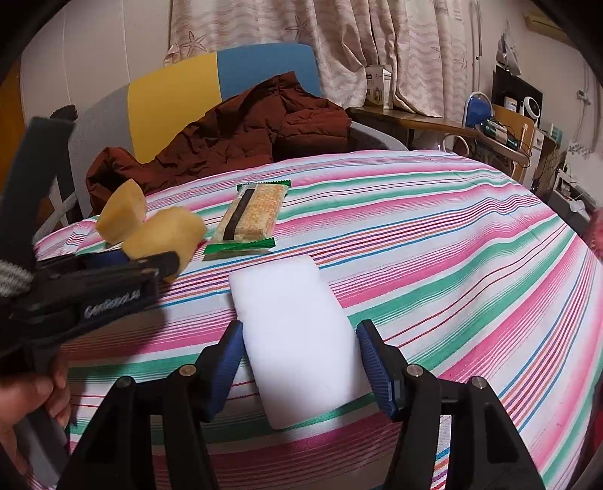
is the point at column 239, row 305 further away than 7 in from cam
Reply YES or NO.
NO.
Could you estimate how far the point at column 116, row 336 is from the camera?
5.2 in.
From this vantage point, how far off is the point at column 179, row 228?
6.8 in.
